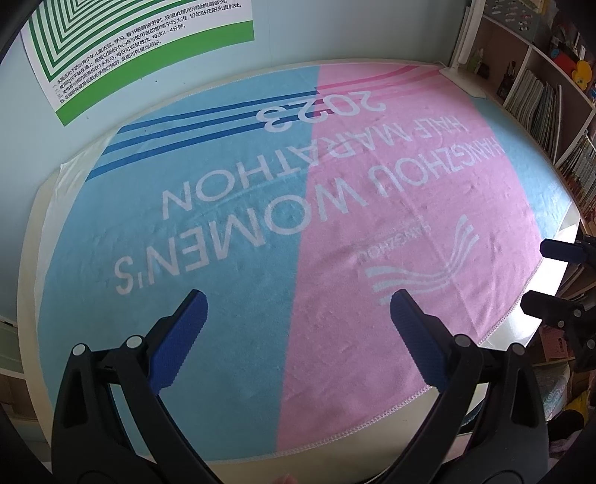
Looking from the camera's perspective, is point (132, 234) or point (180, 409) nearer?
point (180, 409)

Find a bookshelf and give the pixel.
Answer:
(540, 97)

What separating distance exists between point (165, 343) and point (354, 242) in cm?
19.0

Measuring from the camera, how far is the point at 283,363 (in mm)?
172

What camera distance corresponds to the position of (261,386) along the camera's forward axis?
0.533 ft

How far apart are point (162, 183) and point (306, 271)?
22.0 cm

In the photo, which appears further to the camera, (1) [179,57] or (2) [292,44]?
(2) [292,44]

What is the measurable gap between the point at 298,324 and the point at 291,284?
3.7 cm

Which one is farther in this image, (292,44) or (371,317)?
(292,44)

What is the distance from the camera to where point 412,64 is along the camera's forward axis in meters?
0.48

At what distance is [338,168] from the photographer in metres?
0.27

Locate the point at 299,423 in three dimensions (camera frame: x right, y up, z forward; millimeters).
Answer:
(0, -163, 146)

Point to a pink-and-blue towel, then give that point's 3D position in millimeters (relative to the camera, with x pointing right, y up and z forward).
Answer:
(261, 242), at (-37, -9, 224)

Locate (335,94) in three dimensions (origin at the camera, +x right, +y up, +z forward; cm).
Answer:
(6.5, 24.7, 35.3)

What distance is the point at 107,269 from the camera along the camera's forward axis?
0.21 metres

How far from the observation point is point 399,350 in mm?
174

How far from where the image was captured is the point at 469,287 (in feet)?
0.64

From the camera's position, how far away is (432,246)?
0.22 meters

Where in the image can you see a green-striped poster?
(123, 48)

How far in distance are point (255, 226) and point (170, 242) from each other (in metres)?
0.10
